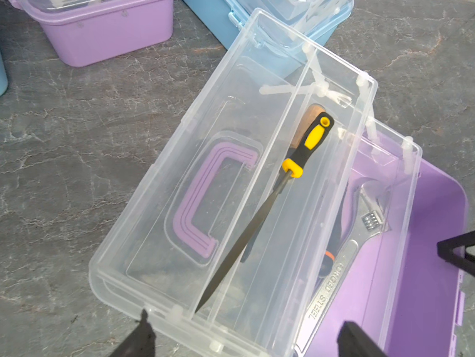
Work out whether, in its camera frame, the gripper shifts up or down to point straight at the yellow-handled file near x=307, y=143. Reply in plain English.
To face the yellow-handled file near x=307, y=143 head-on, the arm should shift in its camera frame up.

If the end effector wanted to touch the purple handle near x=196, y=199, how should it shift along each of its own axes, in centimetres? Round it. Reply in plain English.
In the gripper's own frame, the offset from the fingertips to the purple handle near x=196, y=199 is 5 centimetres to the left, 5 centimetres down and 19 centimetres forward.

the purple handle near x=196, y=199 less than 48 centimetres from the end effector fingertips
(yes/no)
yes

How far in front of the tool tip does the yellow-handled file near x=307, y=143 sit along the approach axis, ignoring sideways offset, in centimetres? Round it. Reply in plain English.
The approach depth from the fingertips to the yellow-handled file near x=307, y=143 is about 16 centimetres.

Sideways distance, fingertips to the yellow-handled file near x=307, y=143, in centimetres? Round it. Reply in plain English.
The TCP must translate sideways to align with the yellow-handled file near x=307, y=143, by 6 centimetres to the right.

